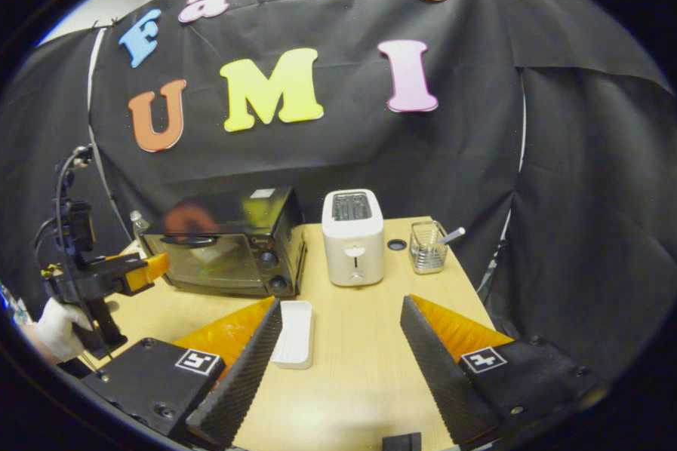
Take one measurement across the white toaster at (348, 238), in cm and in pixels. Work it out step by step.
True span ≈ 11.8 cm
Opposite edges: (324, 240), (383, 236)
Apparent span = √((383 - 324)² + (240 - 236)²) = 59 px
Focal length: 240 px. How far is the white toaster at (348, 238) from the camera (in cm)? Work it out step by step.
Depth = focal length · true span / apparent span = 240 · 11.8 / 59 = 48.0 cm
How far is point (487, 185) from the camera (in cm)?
76.9
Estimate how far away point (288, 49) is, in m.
0.628
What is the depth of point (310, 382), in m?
0.301
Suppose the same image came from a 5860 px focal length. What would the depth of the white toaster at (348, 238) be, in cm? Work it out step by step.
Depth = focal length · true span / apparent span = 5860 · 11.8 / 59 = 1172.0 cm
